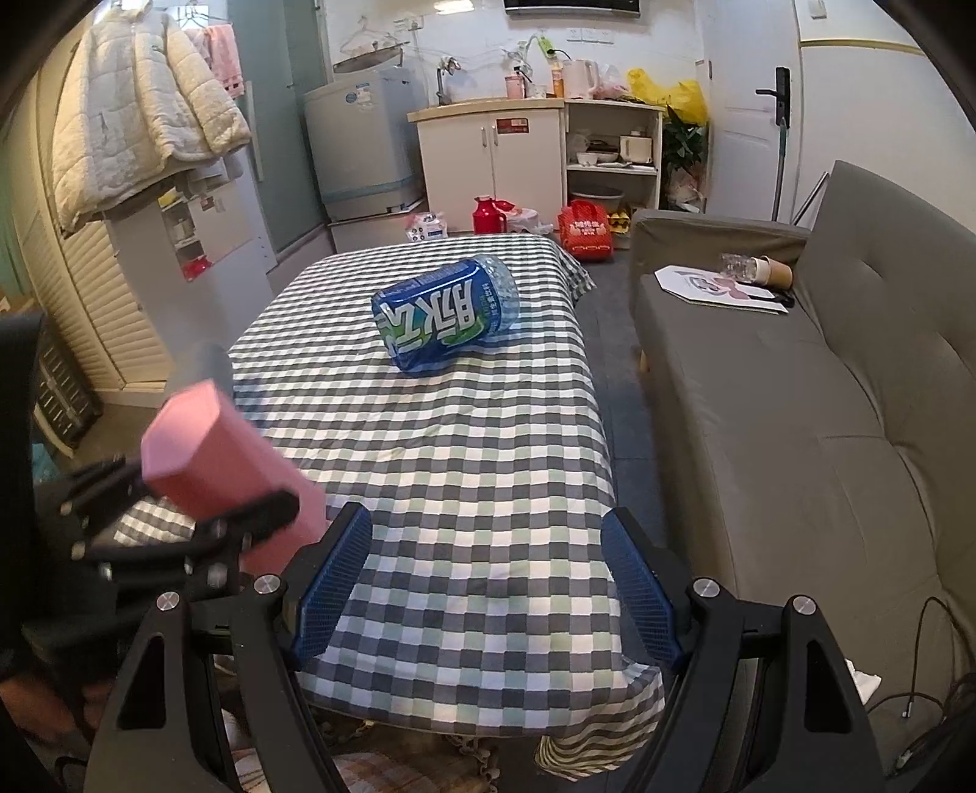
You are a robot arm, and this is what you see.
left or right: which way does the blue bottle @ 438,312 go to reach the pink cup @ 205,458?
left
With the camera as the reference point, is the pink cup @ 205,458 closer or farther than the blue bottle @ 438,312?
closer
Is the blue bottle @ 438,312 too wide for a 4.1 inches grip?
No
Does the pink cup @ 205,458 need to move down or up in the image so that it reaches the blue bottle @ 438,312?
up
